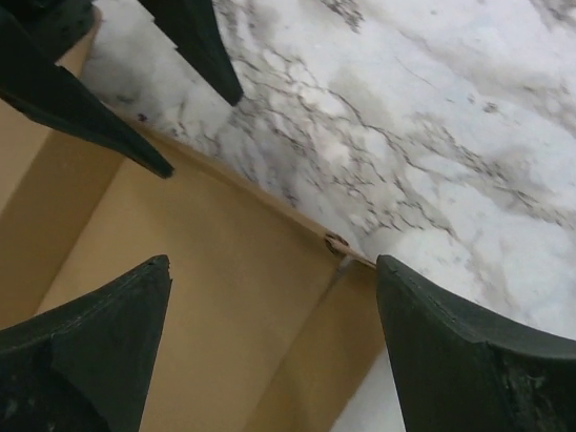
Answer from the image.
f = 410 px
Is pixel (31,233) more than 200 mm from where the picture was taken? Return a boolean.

true

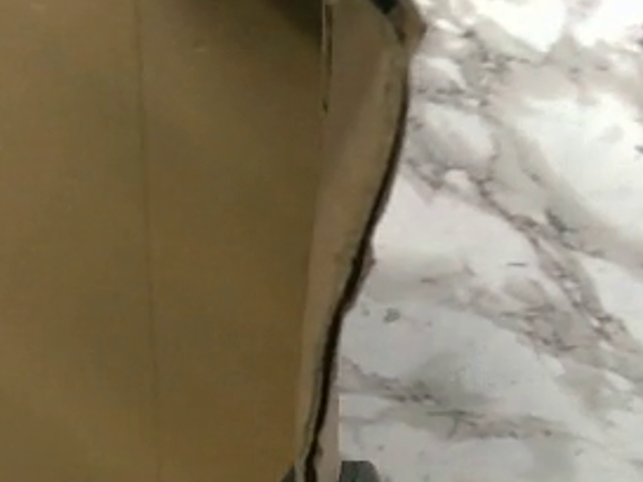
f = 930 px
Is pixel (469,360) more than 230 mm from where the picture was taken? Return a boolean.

true

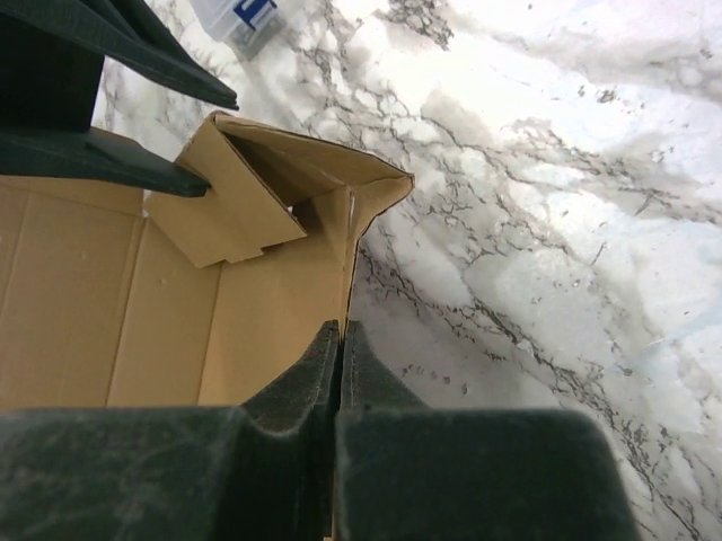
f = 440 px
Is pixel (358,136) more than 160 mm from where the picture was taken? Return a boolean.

true

